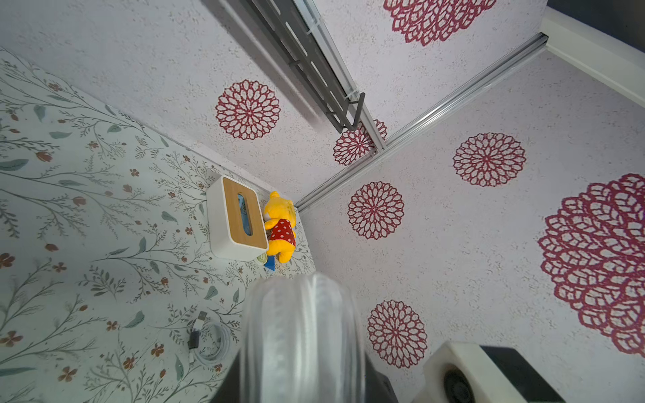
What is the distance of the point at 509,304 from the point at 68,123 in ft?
3.291

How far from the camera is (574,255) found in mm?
542

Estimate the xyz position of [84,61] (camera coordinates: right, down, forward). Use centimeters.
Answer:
(-40.9, -24.0, 41.4)

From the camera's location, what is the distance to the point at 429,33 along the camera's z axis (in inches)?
22.69

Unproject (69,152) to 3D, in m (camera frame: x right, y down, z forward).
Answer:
(-0.363, -0.068, 0.343)

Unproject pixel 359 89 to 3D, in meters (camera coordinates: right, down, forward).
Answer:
(0.142, -0.279, 0.609)

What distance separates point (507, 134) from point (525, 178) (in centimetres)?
13.9

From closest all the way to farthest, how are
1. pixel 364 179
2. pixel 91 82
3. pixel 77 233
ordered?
pixel 77 233
pixel 91 82
pixel 364 179

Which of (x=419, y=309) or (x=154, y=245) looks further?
(x=419, y=309)

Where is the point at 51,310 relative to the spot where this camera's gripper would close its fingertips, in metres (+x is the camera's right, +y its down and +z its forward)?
(-0.287, 0.067, 0.158)

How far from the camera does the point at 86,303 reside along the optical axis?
279 mm

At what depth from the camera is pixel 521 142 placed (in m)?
0.657

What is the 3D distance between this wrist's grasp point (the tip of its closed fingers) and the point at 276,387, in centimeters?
2.9

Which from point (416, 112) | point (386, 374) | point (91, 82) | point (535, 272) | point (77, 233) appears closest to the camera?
point (77, 233)

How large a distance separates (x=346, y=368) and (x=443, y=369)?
0.066 m

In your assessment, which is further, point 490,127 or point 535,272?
point 490,127

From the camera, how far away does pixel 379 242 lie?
803 mm

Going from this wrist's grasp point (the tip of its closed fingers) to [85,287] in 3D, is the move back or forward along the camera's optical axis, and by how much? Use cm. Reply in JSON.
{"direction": "forward", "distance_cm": 19.0}

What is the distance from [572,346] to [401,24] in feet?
2.602

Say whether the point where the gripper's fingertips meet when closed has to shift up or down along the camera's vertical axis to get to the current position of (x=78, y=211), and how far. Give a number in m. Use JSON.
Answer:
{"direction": "up", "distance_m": 0.035}

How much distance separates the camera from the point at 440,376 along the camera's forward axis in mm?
107

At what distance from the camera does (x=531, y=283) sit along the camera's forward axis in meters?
0.569

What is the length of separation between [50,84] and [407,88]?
2.661 ft

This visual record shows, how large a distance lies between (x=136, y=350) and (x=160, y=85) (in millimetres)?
465

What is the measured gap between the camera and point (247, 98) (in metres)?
0.570

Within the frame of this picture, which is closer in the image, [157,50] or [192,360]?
[192,360]

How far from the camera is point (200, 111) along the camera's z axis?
0.557 m
